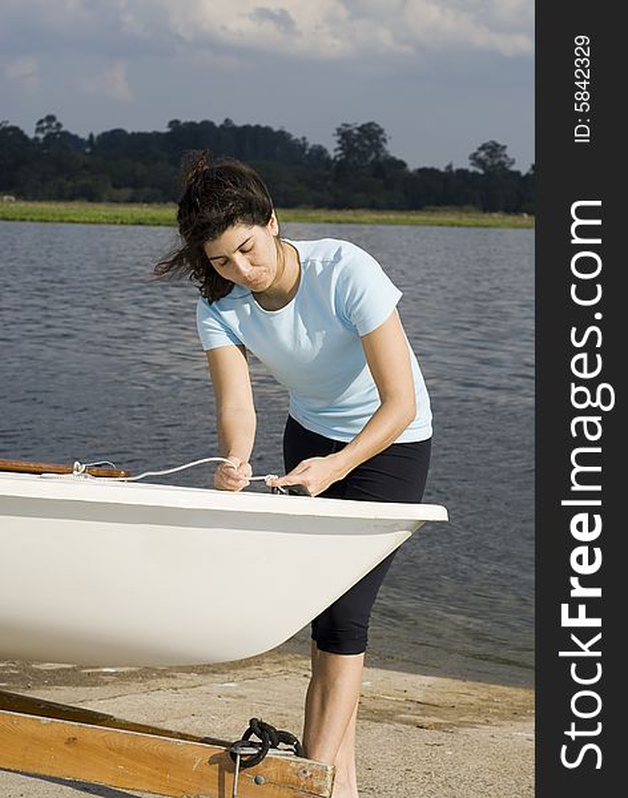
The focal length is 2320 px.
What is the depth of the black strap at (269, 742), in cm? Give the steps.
Edges: (229, 748), (302, 748)
Physical size ≈ 15.2 cm
Size in the image = 302 - 229 = 73 px
Depth = focal length * physical size / size in the image = 2320 * 15.2 / 73 = 483.1 cm
